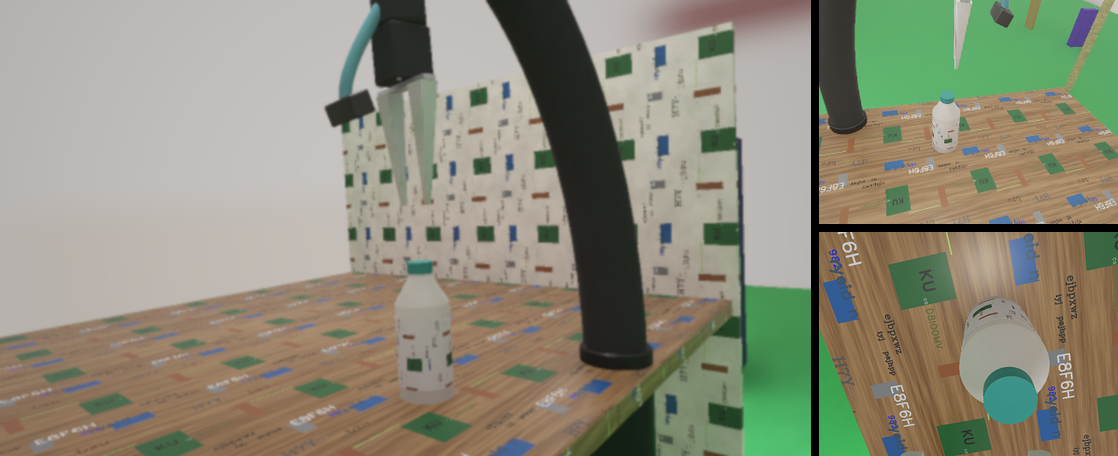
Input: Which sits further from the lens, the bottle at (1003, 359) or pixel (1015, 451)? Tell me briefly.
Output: Pixel (1015, 451) sits farther back.
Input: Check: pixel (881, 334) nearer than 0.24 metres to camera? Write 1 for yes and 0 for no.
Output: 0
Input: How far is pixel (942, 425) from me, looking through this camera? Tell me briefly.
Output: Roughly 0.354 metres.
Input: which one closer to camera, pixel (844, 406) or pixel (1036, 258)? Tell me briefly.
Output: Pixel (1036, 258) is nearer.
